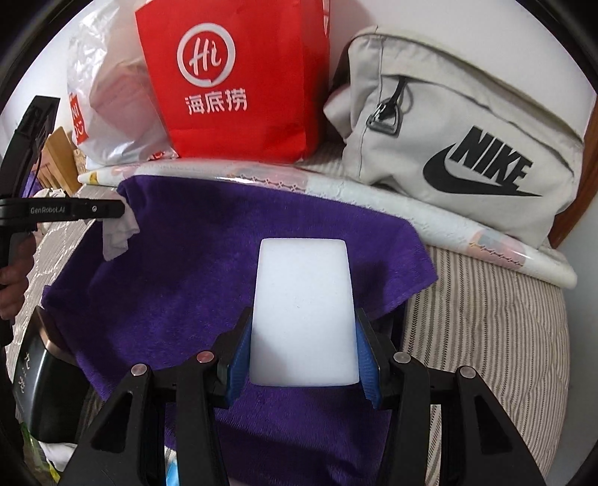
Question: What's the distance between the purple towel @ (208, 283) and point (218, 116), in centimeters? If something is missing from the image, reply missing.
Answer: 20.4 cm

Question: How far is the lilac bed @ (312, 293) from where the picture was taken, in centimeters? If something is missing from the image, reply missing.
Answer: missing

